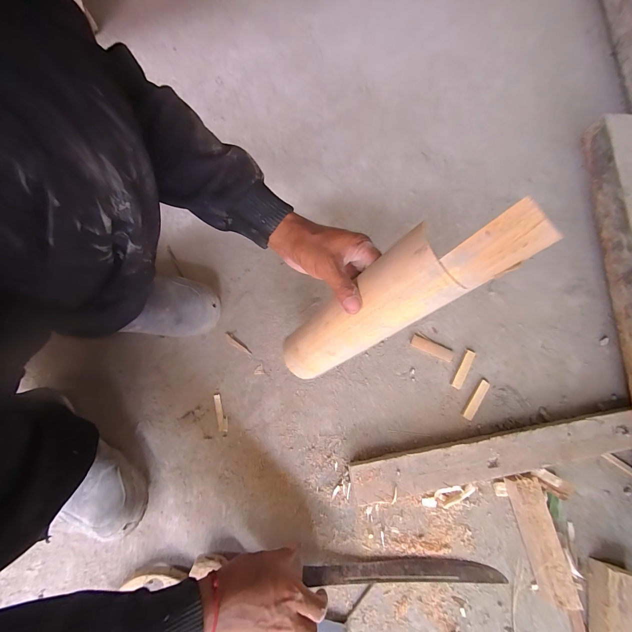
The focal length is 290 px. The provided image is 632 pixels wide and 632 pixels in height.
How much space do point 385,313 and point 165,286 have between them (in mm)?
374

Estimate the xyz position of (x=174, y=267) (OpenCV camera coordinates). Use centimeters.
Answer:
(-26.5, -9.1, 55.0)

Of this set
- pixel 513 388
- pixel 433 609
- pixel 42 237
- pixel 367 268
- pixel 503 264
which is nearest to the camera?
pixel 42 237

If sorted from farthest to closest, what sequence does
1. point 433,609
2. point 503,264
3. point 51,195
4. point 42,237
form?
point 433,609
point 503,264
point 42,237
point 51,195

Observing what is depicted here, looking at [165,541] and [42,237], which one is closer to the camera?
[42,237]

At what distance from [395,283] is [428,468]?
0.30 metres

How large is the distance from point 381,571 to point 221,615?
221 mm

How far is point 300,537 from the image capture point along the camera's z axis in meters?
0.43

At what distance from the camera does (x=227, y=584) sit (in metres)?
0.33

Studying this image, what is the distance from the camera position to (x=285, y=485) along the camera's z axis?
0.45 metres

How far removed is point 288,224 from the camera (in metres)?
0.33

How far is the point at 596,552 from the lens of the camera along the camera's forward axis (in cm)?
43.0

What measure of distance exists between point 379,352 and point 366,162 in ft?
1.32

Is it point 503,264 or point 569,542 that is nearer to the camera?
point 503,264

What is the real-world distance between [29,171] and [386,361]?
0.47 metres

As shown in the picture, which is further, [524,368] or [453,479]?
[524,368]

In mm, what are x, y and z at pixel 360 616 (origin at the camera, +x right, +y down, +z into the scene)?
(61, 417, 407)

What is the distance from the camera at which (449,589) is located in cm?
41.5

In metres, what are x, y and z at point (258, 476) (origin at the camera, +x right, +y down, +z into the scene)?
(-0.089, 0.250, 0.458)

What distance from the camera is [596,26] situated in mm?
717

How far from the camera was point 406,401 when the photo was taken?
1.615 ft

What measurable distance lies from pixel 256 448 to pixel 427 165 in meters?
0.63

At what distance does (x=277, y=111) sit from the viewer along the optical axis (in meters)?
0.64
